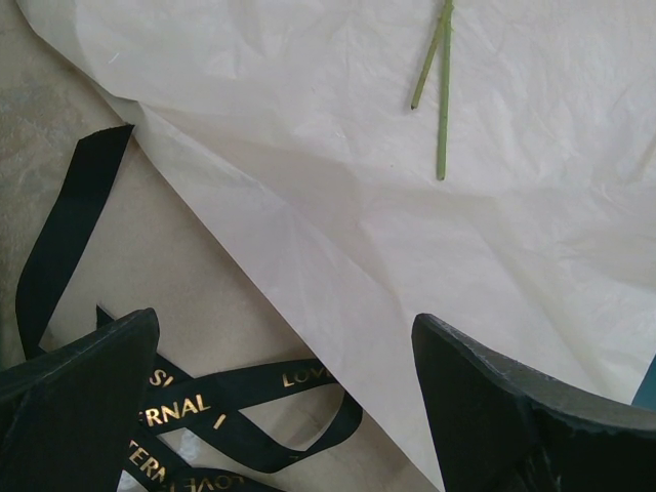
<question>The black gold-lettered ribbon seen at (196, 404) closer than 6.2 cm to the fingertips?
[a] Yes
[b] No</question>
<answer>b</answer>
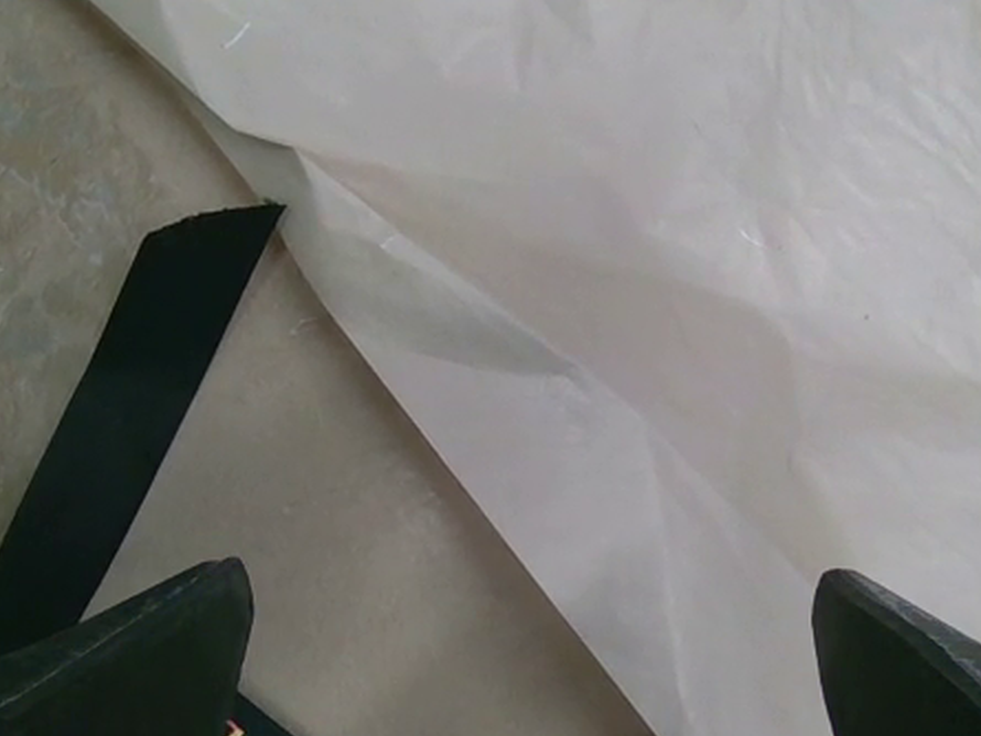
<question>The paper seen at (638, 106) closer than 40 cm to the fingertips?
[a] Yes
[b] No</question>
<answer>a</answer>
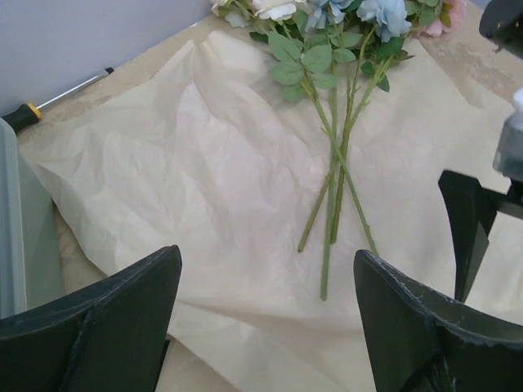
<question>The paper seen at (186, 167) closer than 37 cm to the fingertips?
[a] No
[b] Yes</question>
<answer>b</answer>
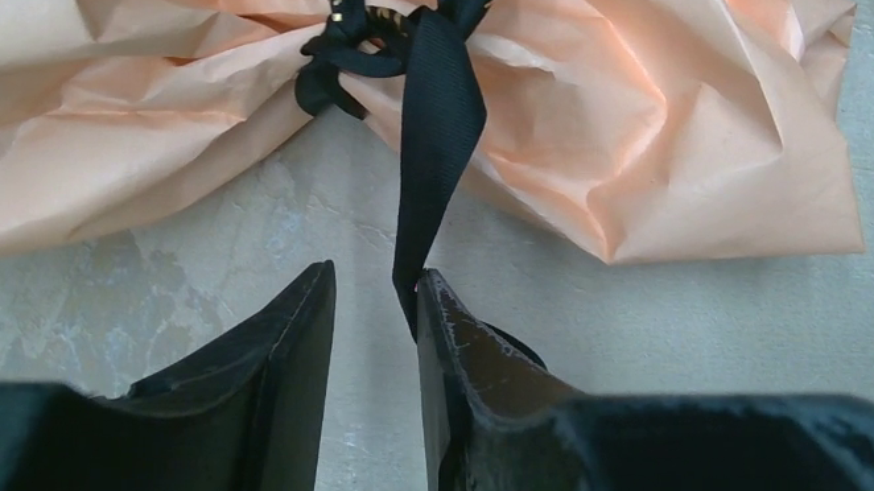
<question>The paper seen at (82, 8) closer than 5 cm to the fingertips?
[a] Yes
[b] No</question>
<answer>b</answer>
